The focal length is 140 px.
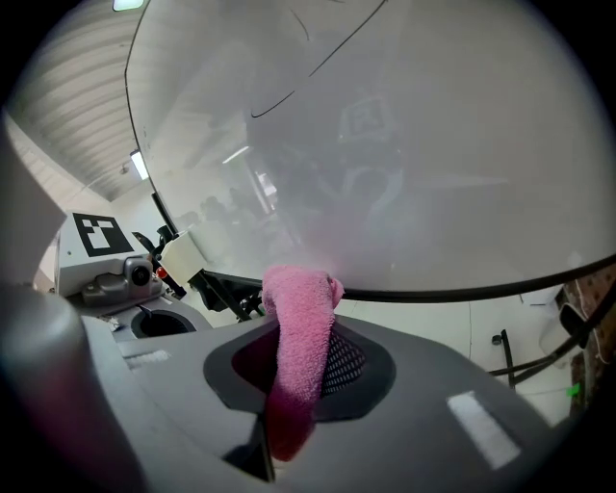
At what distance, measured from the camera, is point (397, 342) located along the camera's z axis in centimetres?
6.0

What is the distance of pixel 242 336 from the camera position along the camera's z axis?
0.064 meters

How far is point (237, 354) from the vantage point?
0.054 m

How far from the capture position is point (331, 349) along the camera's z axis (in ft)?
0.252

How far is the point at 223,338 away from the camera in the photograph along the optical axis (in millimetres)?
60

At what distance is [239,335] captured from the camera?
2.54 inches
